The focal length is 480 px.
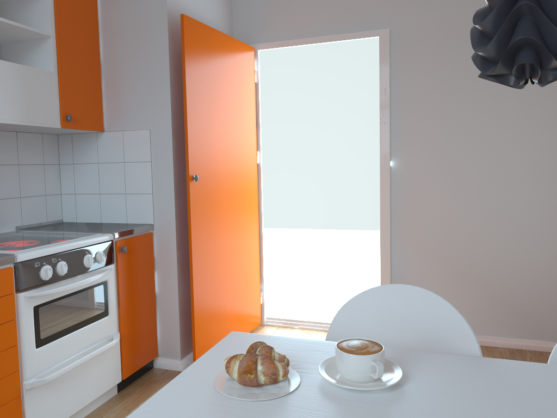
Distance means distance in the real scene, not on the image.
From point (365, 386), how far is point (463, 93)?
2.61 metres

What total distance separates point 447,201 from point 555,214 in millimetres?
612

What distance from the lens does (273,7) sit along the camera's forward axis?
3.41 meters

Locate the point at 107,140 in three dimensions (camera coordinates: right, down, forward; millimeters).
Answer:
(-937, -376, 2885)

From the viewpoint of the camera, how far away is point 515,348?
120 inches

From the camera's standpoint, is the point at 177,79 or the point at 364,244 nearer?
the point at 177,79

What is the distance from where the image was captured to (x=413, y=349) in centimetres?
120

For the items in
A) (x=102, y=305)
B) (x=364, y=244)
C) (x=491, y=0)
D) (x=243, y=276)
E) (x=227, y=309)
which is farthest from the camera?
(x=364, y=244)

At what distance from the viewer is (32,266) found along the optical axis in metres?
1.98

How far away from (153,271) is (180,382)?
195cm

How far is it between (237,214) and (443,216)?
1347mm

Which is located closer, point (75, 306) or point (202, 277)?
point (75, 306)

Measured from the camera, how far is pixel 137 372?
2.73 meters

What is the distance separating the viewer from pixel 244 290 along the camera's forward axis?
333cm

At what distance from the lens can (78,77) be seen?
2676 millimetres

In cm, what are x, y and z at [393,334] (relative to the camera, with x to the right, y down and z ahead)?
(34, 34, 125)

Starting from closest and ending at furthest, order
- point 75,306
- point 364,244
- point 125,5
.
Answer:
point 75,306 → point 125,5 → point 364,244

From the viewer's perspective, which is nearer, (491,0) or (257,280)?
(491,0)

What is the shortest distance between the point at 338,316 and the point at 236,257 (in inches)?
75.0

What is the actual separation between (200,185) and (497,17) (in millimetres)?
2235

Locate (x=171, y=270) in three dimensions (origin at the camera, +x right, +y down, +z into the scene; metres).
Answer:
(-0.54, 0.39, 2.81)

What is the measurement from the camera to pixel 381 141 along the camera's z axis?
3203 millimetres

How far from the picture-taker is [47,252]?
2.06 metres
